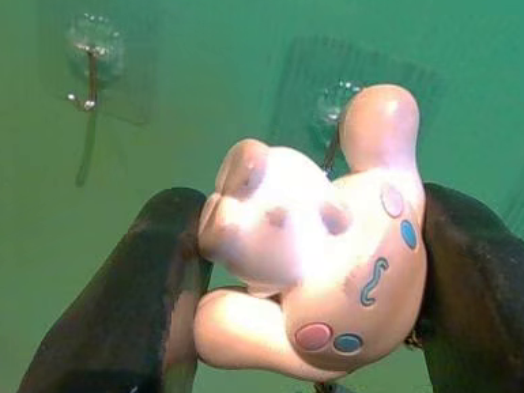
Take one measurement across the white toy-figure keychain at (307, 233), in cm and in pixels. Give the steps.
True span ≈ 3.4 cm
Endpoints: (199, 233), (419, 233)
Apparent span = 419 − 199 = 220 px
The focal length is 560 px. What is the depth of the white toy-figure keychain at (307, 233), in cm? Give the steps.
Distance from the camera = focal length × true span / apparent span = 560 × 3.4 / 220 = 8.7 cm
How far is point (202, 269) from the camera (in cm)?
9.1
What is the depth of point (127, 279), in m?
0.072
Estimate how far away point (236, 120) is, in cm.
22.4
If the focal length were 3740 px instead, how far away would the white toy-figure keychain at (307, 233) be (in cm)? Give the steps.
Distance from the camera = focal length × true span / apparent span = 3740 × 3.4 / 220 = 57.8 cm
